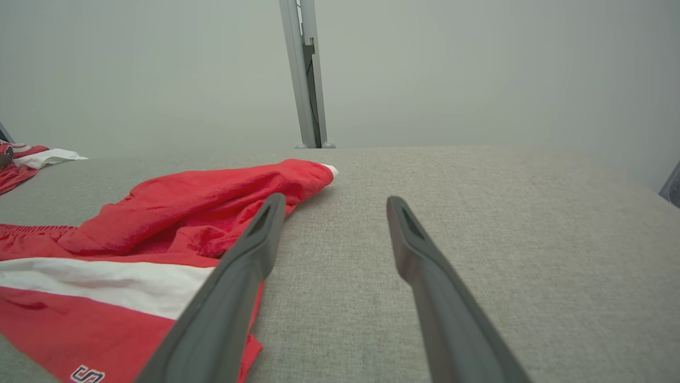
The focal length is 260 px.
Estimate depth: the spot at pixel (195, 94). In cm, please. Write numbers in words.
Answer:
Sixty-eight centimetres.
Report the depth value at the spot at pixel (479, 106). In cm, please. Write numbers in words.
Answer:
Sixty-two centimetres.
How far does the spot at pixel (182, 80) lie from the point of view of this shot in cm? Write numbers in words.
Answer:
Sixty-six centimetres.
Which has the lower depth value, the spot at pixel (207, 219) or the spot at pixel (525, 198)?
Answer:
The spot at pixel (207, 219).
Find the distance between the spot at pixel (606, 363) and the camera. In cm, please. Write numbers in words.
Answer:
Fourteen centimetres.
